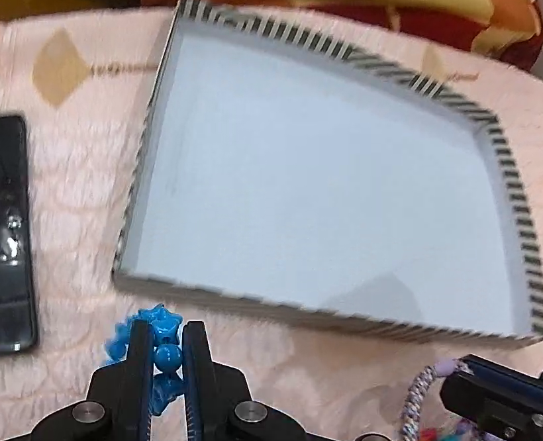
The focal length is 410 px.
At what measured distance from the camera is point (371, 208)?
292mm

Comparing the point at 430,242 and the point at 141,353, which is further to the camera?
the point at 430,242

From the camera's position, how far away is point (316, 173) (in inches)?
11.35

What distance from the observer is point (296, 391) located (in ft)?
0.709

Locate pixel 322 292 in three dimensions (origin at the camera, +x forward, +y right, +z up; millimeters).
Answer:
(248, 32, -43)

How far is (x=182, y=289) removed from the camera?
7.39 inches

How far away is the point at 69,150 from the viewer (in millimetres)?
234

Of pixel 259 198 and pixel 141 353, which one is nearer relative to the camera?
pixel 141 353

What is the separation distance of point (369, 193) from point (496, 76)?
1.110 ft

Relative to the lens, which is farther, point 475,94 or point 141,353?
point 475,94

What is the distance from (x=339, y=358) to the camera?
0.233m

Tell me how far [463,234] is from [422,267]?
6.5 centimetres

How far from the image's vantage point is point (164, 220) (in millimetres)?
231

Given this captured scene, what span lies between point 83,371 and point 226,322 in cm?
8.1

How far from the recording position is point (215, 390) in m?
0.079

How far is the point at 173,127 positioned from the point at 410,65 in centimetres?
27.0

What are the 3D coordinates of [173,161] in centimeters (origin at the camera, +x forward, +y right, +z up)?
(25.2, -6.1, 3.7)
